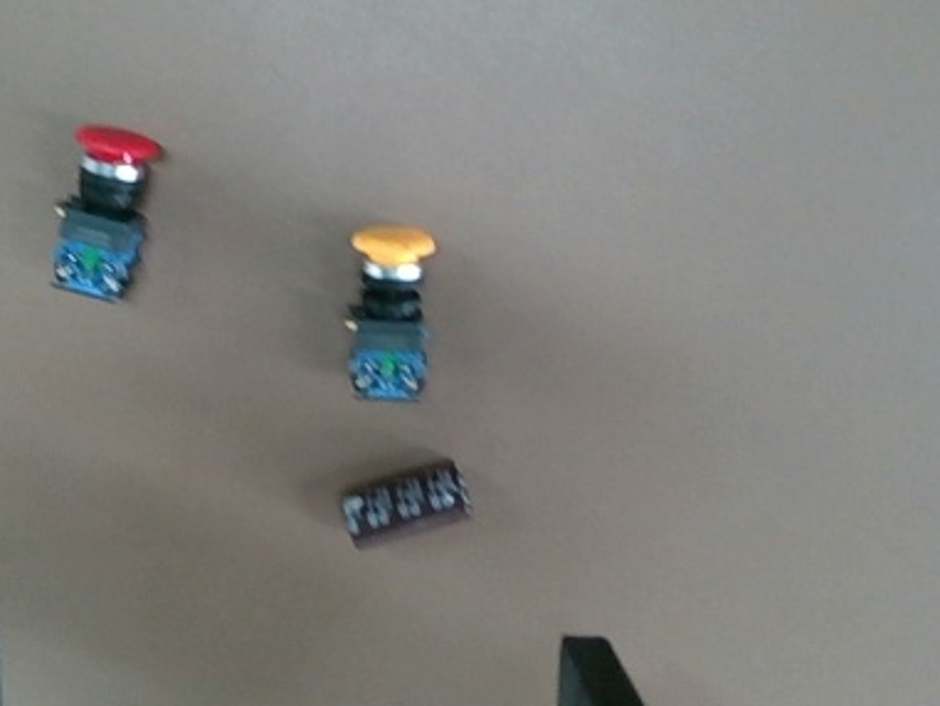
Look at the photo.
Scanning the photo from right to left, which object comes up first: the red-capped button at (112, 146) or the orange-yellow-capped button at (386, 245)? Answer: the orange-yellow-capped button
Listing them right to left as the camera sees them, which should I name first, the red-capped button at (112, 146) or the orange-yellow-capped button at (386, 245)? Answer: the orange-yellow-capped button
